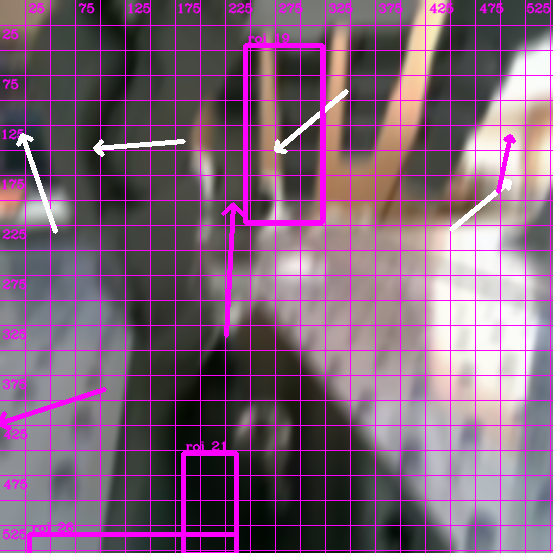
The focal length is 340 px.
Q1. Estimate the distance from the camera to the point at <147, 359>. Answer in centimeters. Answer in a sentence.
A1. From the lens, the point at <147, 359> is about 13.7 cm away.

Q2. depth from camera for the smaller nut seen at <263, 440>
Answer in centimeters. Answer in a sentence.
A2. From the viewpoint of this photo, the smaller nut seen at <263, 440> is 7.3 cm away.

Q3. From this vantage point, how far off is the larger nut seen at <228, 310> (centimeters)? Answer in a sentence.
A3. The camera depth at the larger nut seen at <228, 310> is 13.5 cm.

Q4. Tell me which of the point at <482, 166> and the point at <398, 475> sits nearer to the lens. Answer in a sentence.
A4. The nearer to the camera, of the point at <482, 166> and the point at <398, 475>, is the point at <398, 475>.

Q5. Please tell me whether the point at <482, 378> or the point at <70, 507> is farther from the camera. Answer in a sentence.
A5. For the point at <482, 378> versus the point at <70, 507>, the deeper object is the point at <482, 378>.

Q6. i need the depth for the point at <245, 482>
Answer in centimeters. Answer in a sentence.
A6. The estimated depth of the point at <245, 482> from the camera is 7.5 cm.

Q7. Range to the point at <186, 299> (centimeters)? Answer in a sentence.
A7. Looking through the camera, the point at <186, 299> is about 9.3 cm away.

